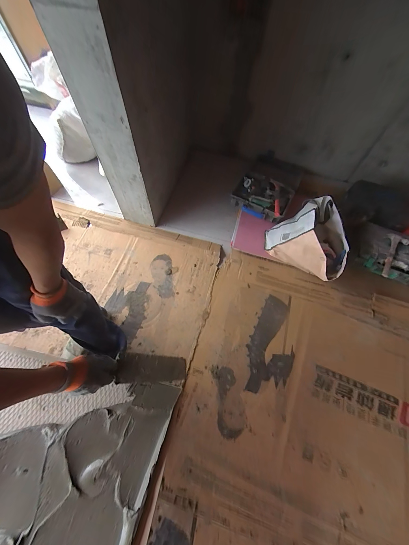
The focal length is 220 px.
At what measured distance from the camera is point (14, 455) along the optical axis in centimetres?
51.1

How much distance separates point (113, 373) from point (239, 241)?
0.965 m

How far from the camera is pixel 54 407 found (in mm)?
562

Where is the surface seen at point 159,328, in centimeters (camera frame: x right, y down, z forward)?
(-21.9, 27.2, 103.5)

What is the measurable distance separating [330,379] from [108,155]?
142.6cm

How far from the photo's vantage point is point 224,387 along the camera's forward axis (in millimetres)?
932

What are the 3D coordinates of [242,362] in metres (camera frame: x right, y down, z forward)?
(0.175, 0.416, 0.996)

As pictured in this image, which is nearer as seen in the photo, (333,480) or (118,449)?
(118,449)

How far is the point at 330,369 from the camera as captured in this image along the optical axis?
0.997m

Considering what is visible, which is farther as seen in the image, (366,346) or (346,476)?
(366,346)

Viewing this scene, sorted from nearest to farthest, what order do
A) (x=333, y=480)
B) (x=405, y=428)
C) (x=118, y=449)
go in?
(x=118, y=449) < (x=333, y=480) < (x=405, y=428)

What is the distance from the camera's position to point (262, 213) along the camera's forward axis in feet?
4.259

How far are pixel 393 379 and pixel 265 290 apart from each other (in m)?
0.690

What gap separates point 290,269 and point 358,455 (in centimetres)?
82.9

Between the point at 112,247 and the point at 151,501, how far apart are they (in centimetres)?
113.6

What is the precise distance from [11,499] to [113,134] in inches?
44.57

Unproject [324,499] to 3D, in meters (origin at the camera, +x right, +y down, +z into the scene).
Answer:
(0.438, 0.826, 0.783)

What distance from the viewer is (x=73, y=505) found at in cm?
47.5

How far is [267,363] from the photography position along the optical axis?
989mm

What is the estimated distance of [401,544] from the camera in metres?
0.757

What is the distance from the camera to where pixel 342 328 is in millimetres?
1084

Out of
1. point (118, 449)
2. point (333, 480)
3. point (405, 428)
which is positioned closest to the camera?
point (118, 449)

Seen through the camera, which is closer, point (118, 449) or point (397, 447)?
point (118, 449)
